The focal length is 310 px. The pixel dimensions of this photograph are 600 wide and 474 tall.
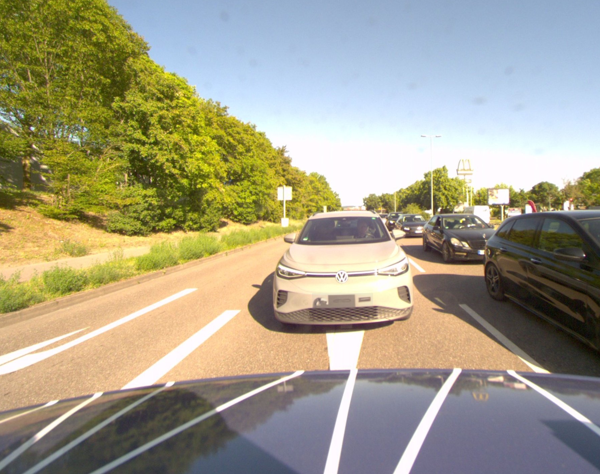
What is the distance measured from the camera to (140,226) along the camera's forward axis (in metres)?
16.5

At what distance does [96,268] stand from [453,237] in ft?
34.0

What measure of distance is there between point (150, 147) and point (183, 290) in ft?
32.6

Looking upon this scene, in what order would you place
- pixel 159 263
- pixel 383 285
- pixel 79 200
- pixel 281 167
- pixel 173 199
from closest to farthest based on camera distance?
pixel 383 285 → pixel 159 263 → pixel 79 200 → pixel 173 199 → pixel 281 167

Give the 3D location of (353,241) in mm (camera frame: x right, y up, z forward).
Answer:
(892, -74, 4788)

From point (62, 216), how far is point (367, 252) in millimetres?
15200

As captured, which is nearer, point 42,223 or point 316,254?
point 316,254

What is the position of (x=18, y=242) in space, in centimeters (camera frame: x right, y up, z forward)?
(-927, -12, 1236)

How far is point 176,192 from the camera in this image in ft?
59.8

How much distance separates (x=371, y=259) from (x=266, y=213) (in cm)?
3565

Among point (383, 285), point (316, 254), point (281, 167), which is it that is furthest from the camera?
point (281, 167)

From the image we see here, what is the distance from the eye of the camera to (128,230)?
15848mm

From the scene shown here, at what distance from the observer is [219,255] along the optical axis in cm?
1335

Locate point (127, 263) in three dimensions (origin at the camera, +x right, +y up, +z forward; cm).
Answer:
(-515, -77, 1072)

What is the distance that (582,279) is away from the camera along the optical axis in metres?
2.65

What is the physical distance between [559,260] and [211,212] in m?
20.7

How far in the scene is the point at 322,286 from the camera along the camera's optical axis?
3692mm

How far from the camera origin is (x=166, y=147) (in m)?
15.5

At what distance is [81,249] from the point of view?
12.7 m

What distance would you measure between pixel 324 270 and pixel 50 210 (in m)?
15.2

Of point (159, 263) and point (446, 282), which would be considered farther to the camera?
point (159, 263)

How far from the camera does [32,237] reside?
13.1 metres

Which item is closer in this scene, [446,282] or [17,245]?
[446,282]
